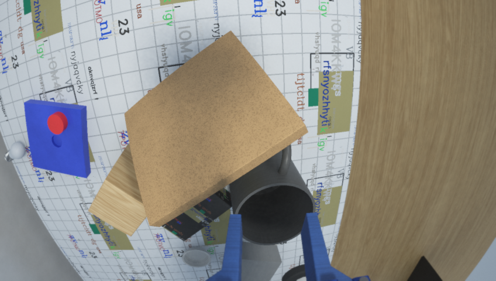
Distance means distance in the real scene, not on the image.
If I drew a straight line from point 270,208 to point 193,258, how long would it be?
19.5 centimeters.

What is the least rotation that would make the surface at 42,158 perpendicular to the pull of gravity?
0°.

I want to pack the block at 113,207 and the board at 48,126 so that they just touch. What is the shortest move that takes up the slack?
3.5 centimeters.

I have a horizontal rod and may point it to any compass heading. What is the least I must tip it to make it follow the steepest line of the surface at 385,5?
0°.

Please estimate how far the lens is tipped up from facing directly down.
26°.

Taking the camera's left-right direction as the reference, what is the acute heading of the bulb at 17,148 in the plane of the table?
19°.

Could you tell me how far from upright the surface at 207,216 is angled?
90°.

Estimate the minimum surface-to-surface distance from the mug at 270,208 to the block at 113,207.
8.9 centimeters.

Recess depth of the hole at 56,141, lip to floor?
0.5 centimeters.

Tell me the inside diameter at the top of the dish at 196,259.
4.6 centimeters.

